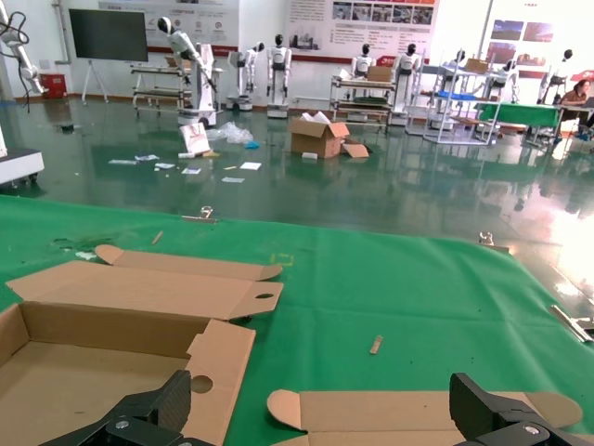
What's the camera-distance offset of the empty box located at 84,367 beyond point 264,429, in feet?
Seen from the camera, the empty box located at 84,367 lies further off than point 264,429 by about 0.2 feet.
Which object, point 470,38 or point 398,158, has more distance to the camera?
Ranking point 470,38 and point 398,158 by depth, the farther comes out as point 470,38.
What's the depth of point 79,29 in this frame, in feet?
In this image, the depth of point 79,29 is roughly 17.7 feet.
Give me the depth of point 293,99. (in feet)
Looking through the camera, point 293,99 is about 19.3 feet away.
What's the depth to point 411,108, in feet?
The distance from the camera to point 411,108 is 18.1 feet.
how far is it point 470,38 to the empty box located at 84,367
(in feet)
Straight-line distance, point 470,38 to the empty box located at 84,367: 20.3 feet.
